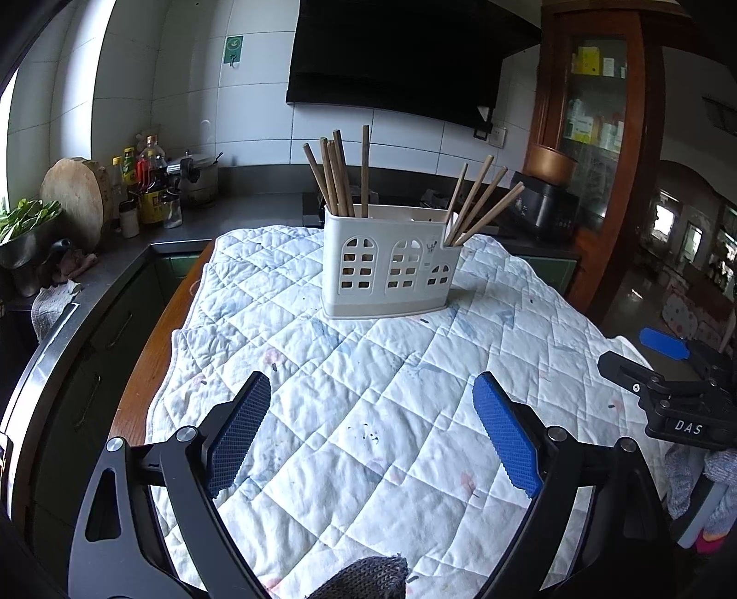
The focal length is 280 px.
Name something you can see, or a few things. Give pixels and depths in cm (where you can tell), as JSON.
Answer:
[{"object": "cream utensil holder", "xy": [392, 265], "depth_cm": 36.1}, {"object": "round chopping block", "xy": [76, 196]}, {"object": "wooden cabinet", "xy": [599, 138]}, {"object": "quilted white cloth", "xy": [368, 392], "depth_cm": 28.9}]

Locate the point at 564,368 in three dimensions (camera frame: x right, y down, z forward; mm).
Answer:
(284, 105, 341)

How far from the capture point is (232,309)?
1.239 ft

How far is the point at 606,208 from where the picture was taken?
2.898 ft

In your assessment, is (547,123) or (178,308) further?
(547,123)

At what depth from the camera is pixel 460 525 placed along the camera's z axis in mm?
169

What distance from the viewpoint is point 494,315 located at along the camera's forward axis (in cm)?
44.1

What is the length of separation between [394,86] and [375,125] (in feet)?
0.641

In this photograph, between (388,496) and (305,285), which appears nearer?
(388,496)

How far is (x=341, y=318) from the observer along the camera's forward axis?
388mm

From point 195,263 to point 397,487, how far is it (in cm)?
52.9

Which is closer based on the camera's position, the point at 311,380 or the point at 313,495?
the point at 313,495

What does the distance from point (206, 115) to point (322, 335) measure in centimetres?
110.7

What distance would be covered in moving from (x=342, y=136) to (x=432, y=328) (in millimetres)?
981

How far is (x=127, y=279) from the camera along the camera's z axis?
1.572ft

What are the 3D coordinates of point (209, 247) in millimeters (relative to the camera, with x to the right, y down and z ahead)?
(-371, -116, 567)

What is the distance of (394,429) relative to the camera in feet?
0.822

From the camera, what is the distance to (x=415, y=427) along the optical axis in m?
0.255
